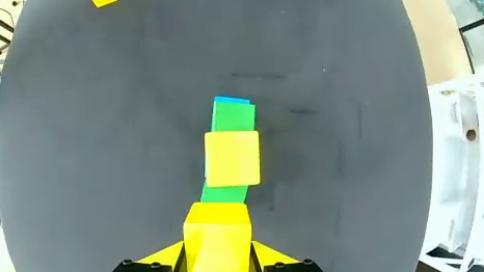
I need the width of the yellow cube at [232, 151].
3 cm

depth from camera for the yellow cube at [232, 151]
A. 6 cm
B. 12 cm
C. 3 cm
B

